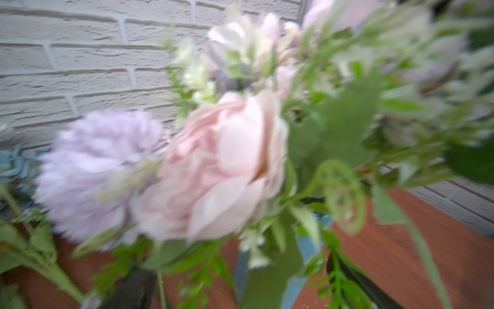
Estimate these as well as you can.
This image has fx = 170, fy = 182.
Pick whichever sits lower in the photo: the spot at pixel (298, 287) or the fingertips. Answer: In the photo, the spot at pixel (298, 287) appears lower than the fingertips.
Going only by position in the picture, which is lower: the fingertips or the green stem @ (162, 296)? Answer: In the picture, the green stem @ (162, 296) appears lower than the fingertips.
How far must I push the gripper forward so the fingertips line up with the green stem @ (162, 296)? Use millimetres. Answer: That'd be 87 millimetres.
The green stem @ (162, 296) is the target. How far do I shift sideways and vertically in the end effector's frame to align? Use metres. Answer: Move 0.119 metres to the left and 0.198 metres down.
